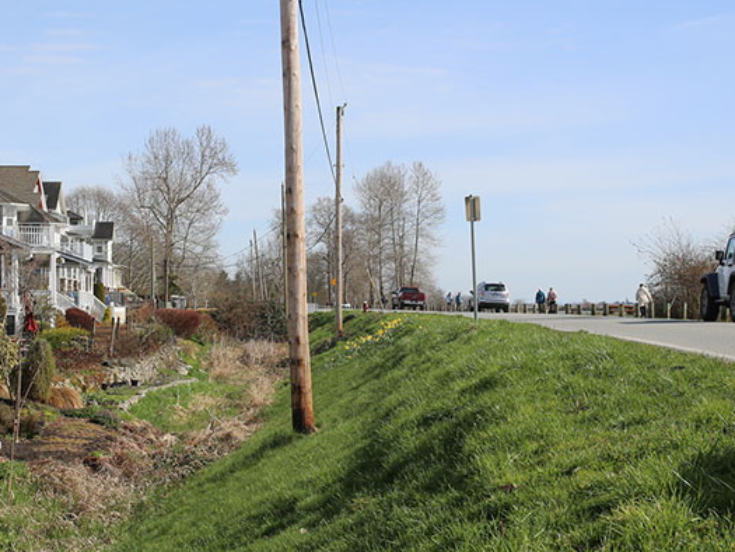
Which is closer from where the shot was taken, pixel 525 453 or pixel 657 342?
pixel 525 453

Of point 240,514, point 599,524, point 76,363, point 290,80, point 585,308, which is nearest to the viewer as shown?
point 599,524

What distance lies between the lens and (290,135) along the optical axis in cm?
1355

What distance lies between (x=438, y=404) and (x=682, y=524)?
17.6 ft

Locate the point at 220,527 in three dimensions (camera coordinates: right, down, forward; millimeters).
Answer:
(-1398, 2392, 9074)

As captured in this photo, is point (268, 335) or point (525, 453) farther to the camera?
point (268, 335)

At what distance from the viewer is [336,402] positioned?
55.7 feet

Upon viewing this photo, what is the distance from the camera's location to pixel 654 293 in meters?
45.4

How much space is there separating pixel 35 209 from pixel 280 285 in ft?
56.5

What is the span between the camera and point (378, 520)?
674 cm

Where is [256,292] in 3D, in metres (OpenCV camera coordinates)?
(-8.07, 1.18, 70.17)

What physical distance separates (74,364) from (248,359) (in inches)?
353

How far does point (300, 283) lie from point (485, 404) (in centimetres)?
533

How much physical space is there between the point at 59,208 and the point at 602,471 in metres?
67.0

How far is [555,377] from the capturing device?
9.27 meters

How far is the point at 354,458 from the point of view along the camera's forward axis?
977cm

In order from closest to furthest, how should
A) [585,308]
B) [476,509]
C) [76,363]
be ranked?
[476,509], [76,363], [585,308]

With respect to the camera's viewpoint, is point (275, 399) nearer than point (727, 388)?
No

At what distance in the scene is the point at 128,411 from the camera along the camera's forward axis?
2060 centimetres

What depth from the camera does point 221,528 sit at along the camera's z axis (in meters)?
8.99

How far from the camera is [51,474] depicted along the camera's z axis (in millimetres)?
13377

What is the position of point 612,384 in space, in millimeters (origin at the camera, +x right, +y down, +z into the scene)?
(2065, 928, 8479)

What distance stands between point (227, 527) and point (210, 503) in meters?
1.86
